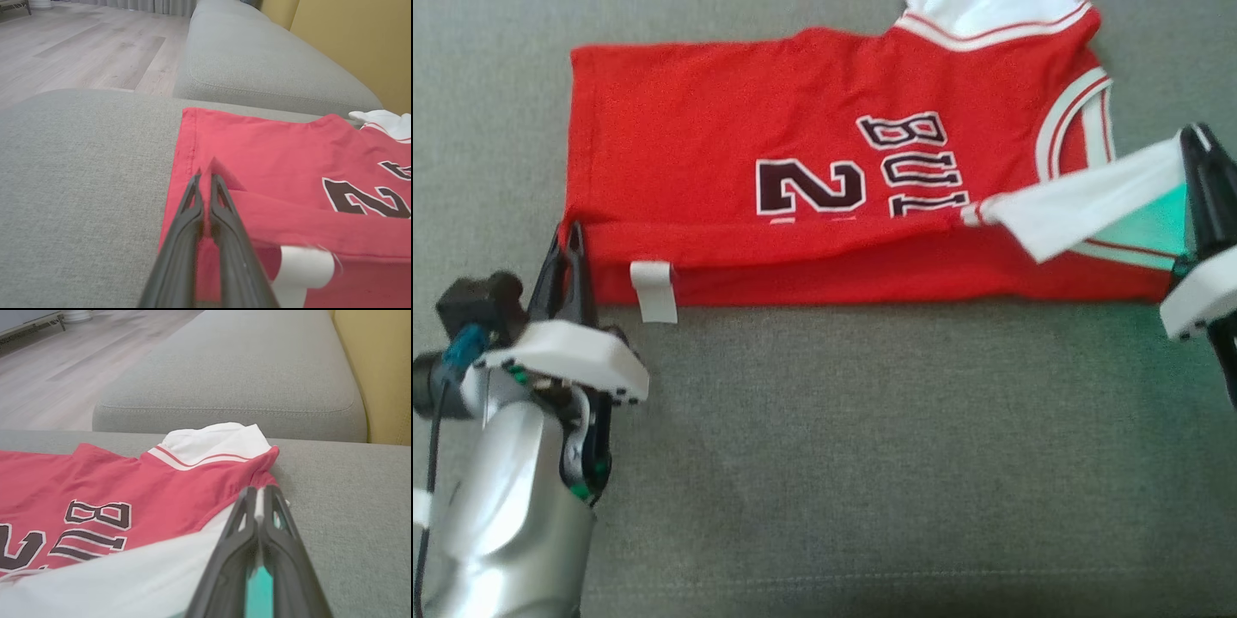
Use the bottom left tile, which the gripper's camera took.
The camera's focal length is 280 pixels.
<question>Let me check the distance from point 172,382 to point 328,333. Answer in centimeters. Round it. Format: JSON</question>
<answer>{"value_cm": 53}</answer>
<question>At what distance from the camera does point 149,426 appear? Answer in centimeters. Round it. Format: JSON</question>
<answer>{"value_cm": 57}</answer>
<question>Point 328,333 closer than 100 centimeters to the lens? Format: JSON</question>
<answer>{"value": true}</answer>
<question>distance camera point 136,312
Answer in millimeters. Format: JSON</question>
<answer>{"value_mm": 3415}</answer>
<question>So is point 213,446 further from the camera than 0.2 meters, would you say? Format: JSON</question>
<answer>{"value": true}</answer>
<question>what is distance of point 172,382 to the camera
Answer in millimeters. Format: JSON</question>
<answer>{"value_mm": 589}</answer>
